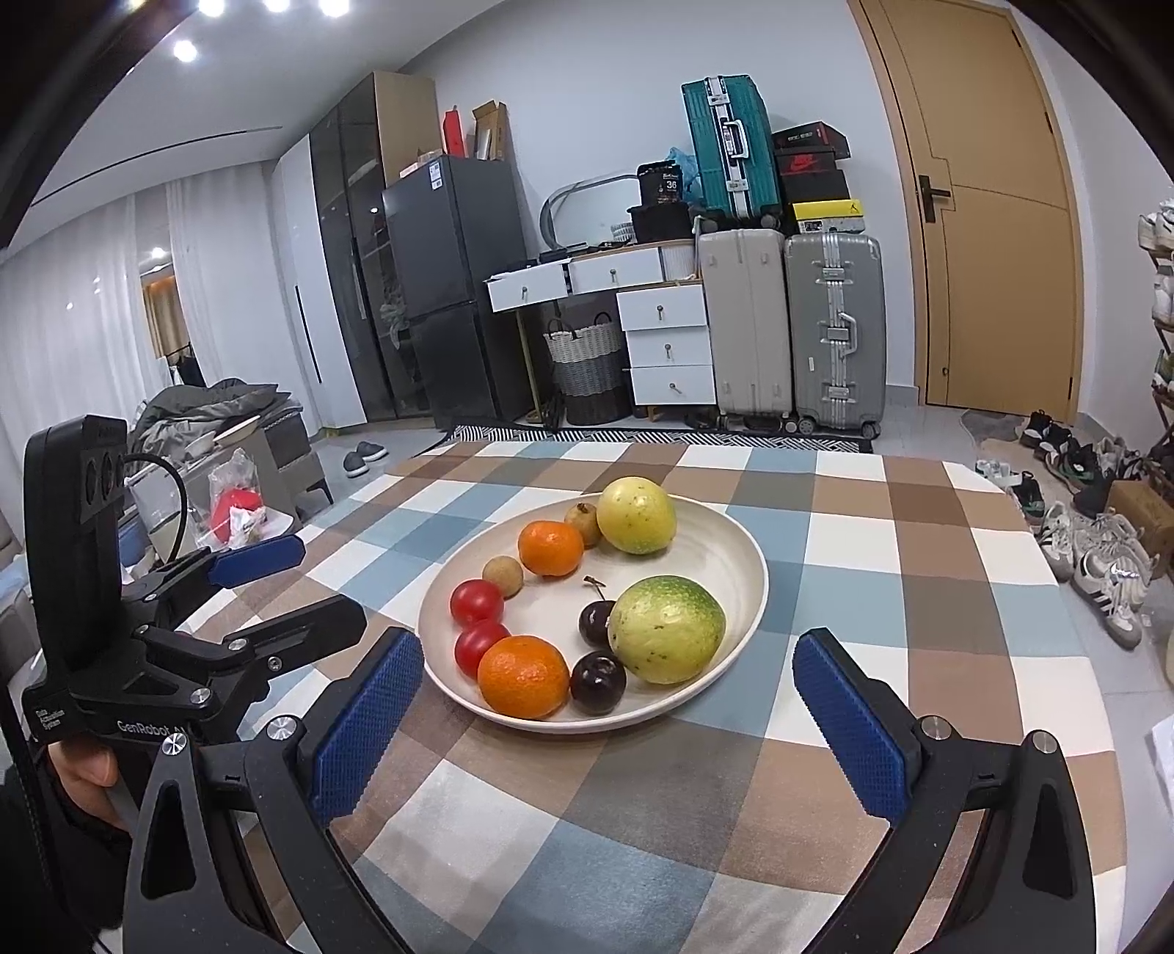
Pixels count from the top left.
(1) Relative to the yellow-green fruit at pixel x=633, y=511, does the dark cherry-like fruit at pixel x=596, y=677 belong to the background or the foreground of the shot?
[1] the background [2] the foreground
Solution: 2
(2) Assuming the dark cherry-like fruit at pixel x=596, y=677 and the yellow-green fruit at pixel x=633, y=511 were identical in real size, which would cover fewer pixels, the dark cherry-like fruit at pixel x=596, y=677 or the yellow-green fruit at pixel x=633, y=511?
[1] the dark cherry-like fruit [2] the yellow-green fruit
Solution: 2
